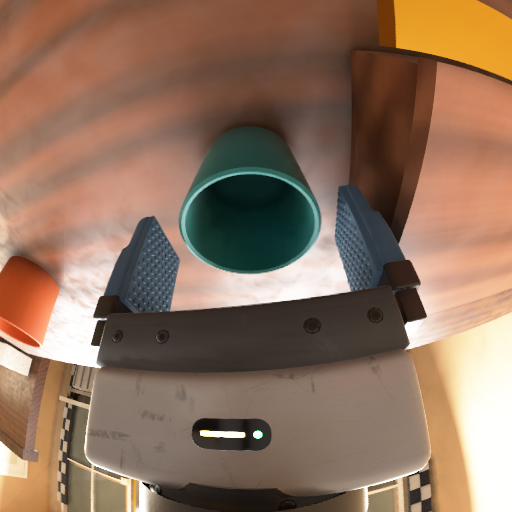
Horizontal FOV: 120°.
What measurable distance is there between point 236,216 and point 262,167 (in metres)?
0.072

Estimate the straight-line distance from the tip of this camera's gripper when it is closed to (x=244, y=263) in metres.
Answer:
0.021

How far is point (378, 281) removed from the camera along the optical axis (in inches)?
3.23

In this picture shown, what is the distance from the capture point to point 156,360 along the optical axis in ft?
0.202

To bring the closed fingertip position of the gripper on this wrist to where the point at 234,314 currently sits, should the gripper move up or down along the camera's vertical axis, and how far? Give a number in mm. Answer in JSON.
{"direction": "down", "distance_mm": 33}

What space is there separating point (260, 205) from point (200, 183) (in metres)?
0.078

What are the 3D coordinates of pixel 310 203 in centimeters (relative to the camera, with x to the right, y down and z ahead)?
(2.3, -2.2, 10.0)

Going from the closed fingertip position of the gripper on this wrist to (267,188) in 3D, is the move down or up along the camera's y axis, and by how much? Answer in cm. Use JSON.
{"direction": "up", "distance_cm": 2.8}

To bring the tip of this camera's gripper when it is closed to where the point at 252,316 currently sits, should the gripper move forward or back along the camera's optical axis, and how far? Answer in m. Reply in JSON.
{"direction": "back", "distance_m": 0.064}

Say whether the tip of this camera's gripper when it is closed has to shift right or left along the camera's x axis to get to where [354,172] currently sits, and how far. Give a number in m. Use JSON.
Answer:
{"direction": "right", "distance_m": 0.068}

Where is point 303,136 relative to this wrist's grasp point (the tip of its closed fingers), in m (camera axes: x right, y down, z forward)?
(0.033, -0.057, 0.006)

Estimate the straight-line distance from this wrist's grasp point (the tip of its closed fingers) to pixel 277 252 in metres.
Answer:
0.022

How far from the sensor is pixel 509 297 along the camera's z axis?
361mm

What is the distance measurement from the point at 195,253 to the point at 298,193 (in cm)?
6.6

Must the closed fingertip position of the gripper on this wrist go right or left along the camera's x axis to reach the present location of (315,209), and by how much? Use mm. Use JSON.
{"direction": "right", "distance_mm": 29}

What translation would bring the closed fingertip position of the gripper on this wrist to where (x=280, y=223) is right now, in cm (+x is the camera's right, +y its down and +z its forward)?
(1.9, -0.4, 1.6)

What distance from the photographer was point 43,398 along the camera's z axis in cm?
203.6

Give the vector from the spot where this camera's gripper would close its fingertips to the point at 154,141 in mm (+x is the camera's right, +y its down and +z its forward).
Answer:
(-60, -56, 3)

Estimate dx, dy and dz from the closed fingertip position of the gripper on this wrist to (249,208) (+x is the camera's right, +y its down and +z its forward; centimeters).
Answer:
(-0.1, -1.6, 3.4)

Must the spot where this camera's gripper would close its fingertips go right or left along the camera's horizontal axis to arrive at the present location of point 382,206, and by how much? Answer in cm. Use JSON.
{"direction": "right", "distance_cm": 6.8}
